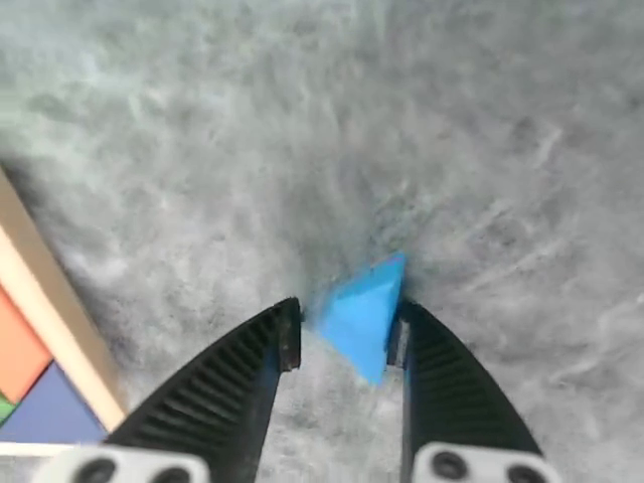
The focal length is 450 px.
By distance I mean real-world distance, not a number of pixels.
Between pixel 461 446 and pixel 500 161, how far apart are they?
0.186 ft

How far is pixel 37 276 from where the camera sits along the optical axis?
11.2cm

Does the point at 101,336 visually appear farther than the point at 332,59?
Yes

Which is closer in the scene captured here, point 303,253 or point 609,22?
point 609,22

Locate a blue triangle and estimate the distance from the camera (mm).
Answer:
(360, 317), 117 mm

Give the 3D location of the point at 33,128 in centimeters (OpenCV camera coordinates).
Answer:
(-6.4, -2.4, 9.8)

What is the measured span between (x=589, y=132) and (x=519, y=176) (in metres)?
0.01

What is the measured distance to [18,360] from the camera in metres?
0.14

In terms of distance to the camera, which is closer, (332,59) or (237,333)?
(332,59)

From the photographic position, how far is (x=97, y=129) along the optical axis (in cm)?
9.7

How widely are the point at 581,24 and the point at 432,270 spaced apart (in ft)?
0.20

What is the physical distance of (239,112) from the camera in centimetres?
9.3

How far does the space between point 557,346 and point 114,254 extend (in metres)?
0.12

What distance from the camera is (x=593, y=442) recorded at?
159 millimetres

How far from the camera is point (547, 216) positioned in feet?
0.34

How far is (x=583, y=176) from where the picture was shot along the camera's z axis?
3.83 inches

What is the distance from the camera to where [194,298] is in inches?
5.03

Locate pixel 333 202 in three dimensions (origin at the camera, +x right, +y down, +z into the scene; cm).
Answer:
(0.0, -0.9, 10.5)
